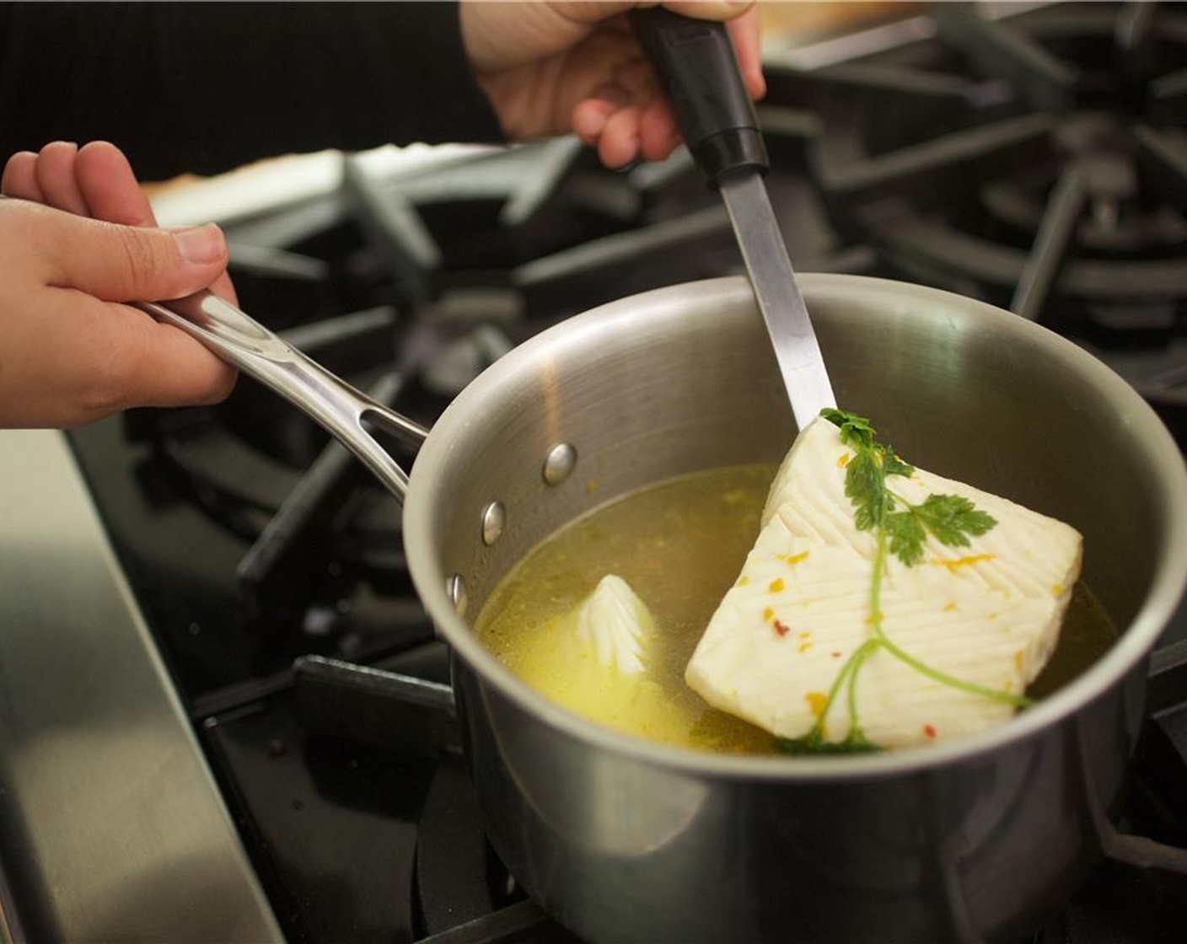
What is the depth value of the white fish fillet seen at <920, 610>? 46.6 centimetres
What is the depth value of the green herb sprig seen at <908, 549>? 47.8 centimetres
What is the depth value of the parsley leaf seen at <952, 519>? 48.5 centimetres
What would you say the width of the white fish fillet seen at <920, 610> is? 9.1 centimetres
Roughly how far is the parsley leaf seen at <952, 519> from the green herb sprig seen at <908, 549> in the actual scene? 1.6 centimetres
